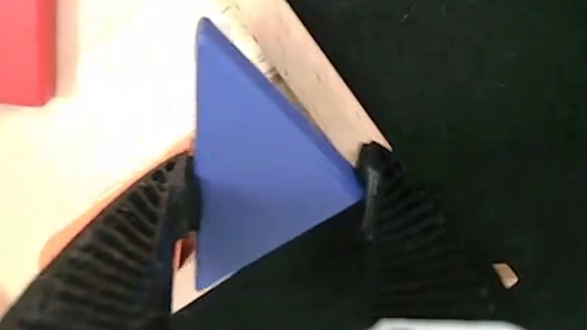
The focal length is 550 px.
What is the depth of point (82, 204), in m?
0.144
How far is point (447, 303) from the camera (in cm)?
8.5
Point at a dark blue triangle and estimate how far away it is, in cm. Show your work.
Pixel: (273, 178)
Endpoints: (195, 154), (337, 152)
Size in pixels = √((337 − 195)² + (154 − 152)²) = 142 px
Actual size ≈ 3.1 cm
Depth = focal length × actual size ÷ size in pixels = 550 × 3.1 ÷ 142 = 12.0 cm
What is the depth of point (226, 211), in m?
0.123
